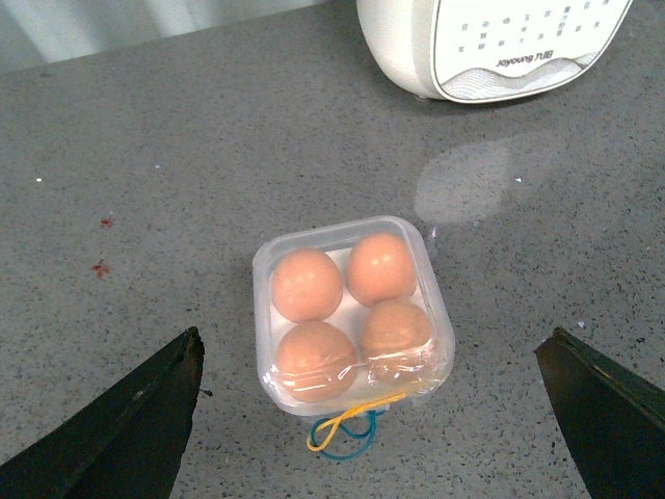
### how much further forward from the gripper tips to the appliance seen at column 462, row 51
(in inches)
10.6 inches

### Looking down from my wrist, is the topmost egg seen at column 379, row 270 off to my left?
no

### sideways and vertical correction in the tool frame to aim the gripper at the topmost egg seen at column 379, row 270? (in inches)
0.7 inches to the right and 1.9 inches down

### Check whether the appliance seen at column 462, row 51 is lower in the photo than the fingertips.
no

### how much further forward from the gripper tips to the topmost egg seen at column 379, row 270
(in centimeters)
11.1 centimeters

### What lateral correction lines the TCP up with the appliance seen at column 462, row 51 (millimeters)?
91 millimeters to the right

